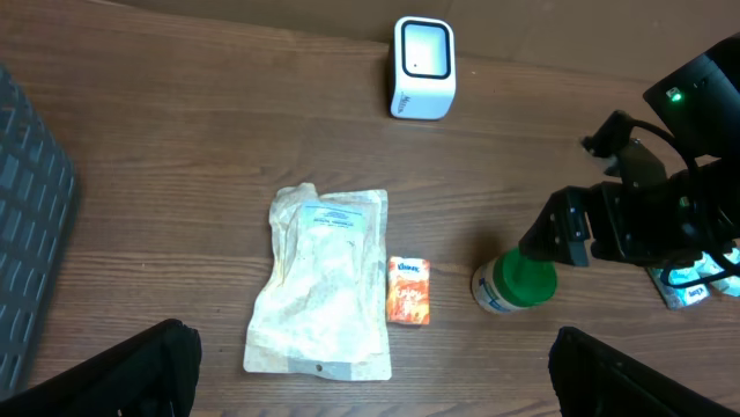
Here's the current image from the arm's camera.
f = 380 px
Would the claim 'the pale pouch at (317, 334) sits to the left of the bottle at (515, 282) from the camera's view' be accurate?
Options: no | yes
Answer: yes
Is it wrong to say the pale pouch at (317, 334) isn't to the left of the bottle at (515, 282)?
Options: yes | no
Answer: yes
